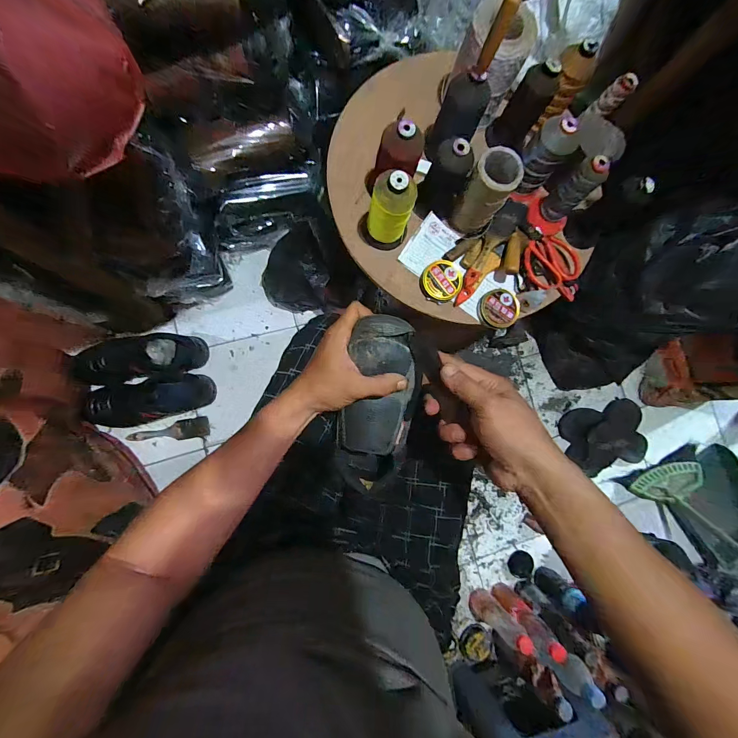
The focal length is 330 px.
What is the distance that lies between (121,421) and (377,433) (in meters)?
0.72

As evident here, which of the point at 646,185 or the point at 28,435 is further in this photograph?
the point at 28,435

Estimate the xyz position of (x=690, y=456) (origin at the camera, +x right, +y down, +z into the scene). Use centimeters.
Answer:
(99.1, 26.9, 101.1)

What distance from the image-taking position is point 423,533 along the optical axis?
0.44 meters

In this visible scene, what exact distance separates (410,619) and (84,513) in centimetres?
62.4

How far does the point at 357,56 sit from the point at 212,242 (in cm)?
47.7

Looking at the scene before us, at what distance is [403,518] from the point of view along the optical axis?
444 mm

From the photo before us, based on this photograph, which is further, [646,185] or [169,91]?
[169,91]

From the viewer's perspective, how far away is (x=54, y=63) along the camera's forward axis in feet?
0.83

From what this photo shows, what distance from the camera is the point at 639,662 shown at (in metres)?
0.27

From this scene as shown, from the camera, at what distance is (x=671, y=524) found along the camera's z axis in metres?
0.97

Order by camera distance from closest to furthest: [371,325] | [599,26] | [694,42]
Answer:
[371,325], [694,42], [599,26]

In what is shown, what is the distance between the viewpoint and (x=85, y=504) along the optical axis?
62.2cm

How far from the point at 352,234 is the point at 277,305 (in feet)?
1.26

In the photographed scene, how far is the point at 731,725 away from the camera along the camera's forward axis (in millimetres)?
225

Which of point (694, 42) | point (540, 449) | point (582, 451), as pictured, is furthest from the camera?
point (582, 451)

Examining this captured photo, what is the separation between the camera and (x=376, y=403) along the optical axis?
39.6 cm

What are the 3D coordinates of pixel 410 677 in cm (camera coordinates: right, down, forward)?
(3.4, 25.9, 27.6)

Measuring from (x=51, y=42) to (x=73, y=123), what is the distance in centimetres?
5.4

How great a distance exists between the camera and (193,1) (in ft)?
1.59

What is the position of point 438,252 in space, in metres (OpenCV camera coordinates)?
(0.127, -0.213, 0.598)

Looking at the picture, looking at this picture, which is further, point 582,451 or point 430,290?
point 582,451

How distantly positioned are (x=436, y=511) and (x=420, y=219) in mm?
495
